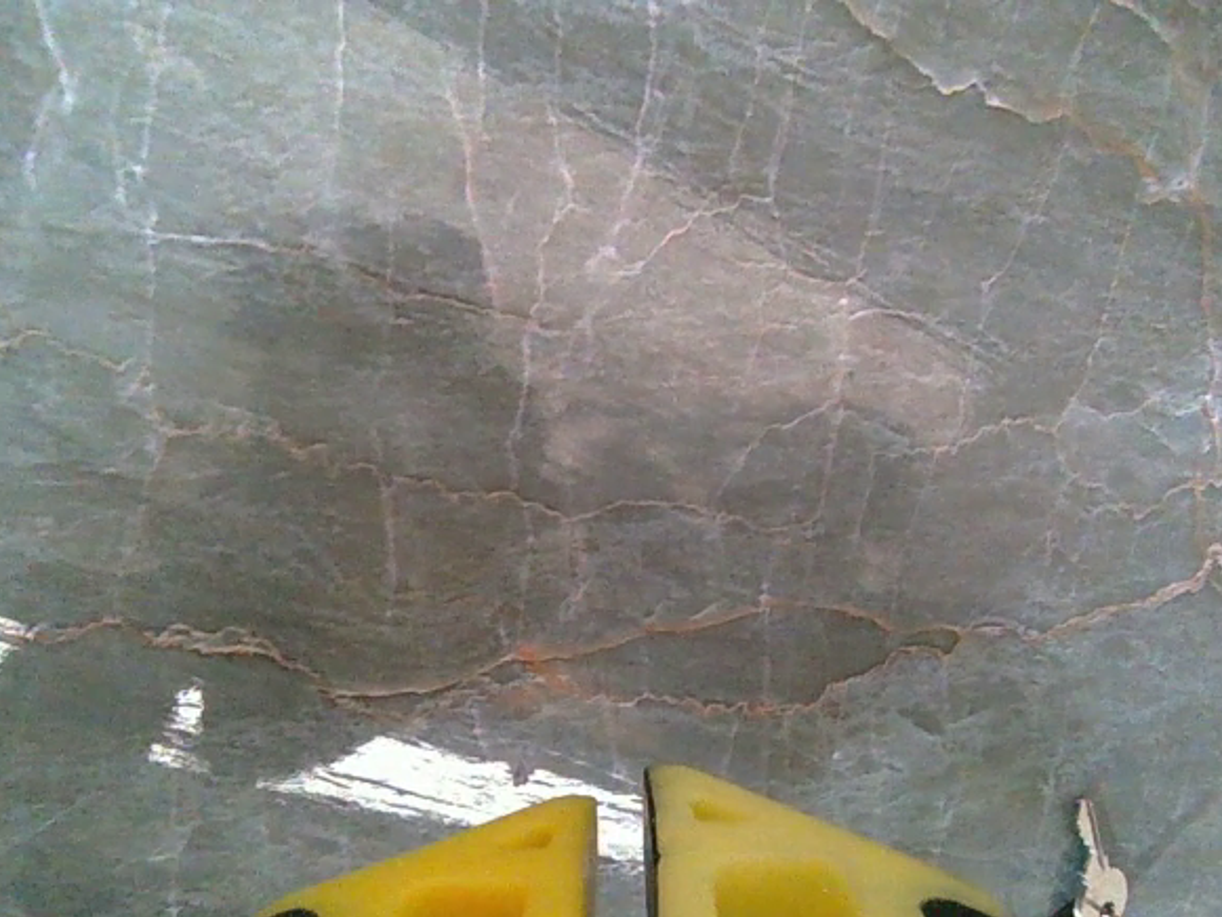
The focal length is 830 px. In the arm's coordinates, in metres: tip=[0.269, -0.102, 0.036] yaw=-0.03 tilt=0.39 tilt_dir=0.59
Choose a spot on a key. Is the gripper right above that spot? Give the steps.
Key: pixel (1098, 905)
Where the gripper would land: (561, 709)
Error right in the image ≈ 0.105 m
Error up in the image ≈ -0.058 m
Image right, in the arm's axes = (cos(yaw), sin(yaw)) = (cos(-0.03), sin(-0.03)) = (1.000, -0.030)
Image up, in the arm's axes = (-sin(yaw), cos(yaw)) = (0.030, 1.000)
Move = error right · image right + error up · image up = 0.105 · (1.000, -0.030) + (-0.058) · (0.030, 1.000) = (0.103, -0.061) m
New position = tip + move = (0.269, -0.102) + (0.103, -0.061) = (0.372, -0.163) m
Distance to move = √(0.103² + (-0.061)²) = 0.120 m
Lined up (within 0.02 m)? 0.120 ≥ 0.02, so no
